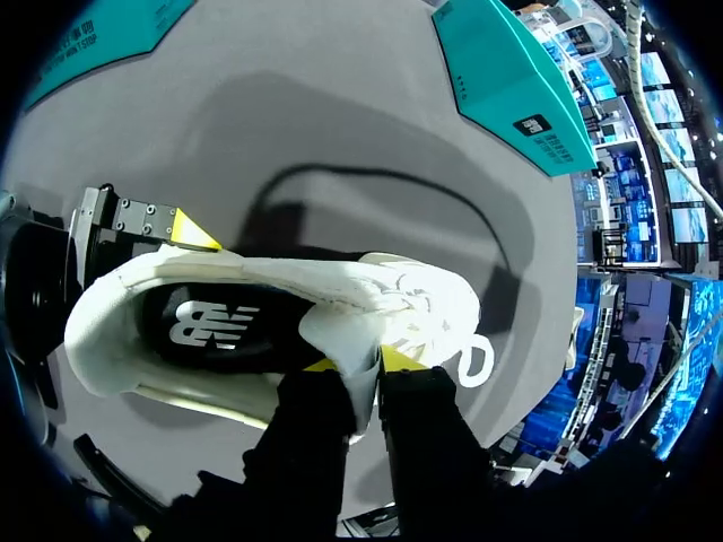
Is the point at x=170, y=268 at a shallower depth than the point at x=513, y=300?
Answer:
Yep
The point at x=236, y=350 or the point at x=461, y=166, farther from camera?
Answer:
The point at x=461, y=166
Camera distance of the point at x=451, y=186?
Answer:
26.3 centimetres
